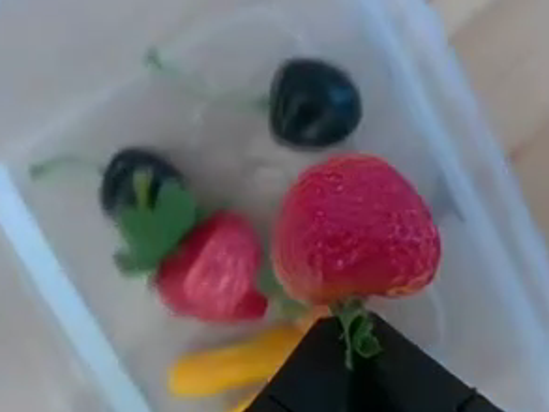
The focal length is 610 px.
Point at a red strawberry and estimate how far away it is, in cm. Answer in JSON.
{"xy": [214, 266], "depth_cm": 15.7}
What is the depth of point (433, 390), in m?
0.07
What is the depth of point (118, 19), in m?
0.18
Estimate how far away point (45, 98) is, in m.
0.19
